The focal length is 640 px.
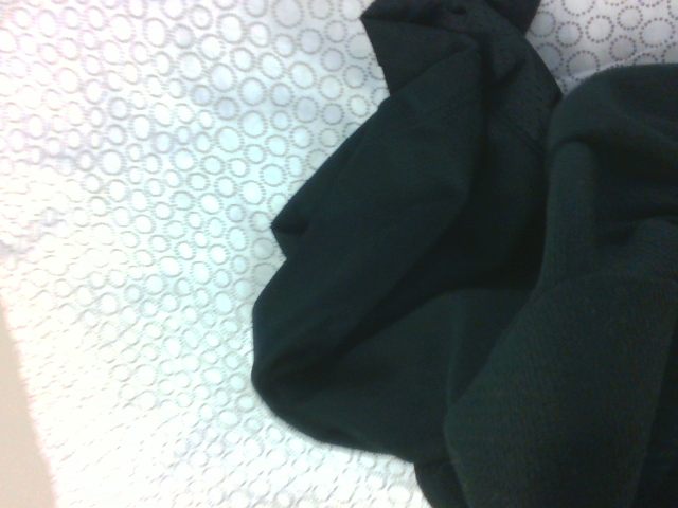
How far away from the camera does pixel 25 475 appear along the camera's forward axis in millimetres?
567

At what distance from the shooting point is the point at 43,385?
518 mm

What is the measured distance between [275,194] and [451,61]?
0.438ft

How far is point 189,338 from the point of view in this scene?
452mm

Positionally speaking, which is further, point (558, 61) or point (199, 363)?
point (199, 363)

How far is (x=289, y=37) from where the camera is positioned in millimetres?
352

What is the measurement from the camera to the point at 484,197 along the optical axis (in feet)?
1.06

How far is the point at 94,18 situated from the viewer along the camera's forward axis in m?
0.39

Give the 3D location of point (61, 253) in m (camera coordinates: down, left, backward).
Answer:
(-0.001, 0.197, -0.461)

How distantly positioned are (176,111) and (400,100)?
0.15 m

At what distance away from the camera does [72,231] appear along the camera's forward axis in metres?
0.45

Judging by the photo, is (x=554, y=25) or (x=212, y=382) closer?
(x=554, y=25)

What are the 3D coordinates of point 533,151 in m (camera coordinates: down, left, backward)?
(-0.050, -0.095, -0.314)

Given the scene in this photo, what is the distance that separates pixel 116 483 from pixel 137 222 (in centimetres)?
23.7

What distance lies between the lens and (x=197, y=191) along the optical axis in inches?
15.99

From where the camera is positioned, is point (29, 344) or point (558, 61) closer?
point (558, 61)

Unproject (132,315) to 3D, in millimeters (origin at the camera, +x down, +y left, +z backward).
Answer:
(44, 147, -461)

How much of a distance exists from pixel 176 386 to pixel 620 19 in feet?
1.20

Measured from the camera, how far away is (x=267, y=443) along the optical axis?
46.3cm

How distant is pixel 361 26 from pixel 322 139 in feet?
0.21

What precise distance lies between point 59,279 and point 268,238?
176 millimetres
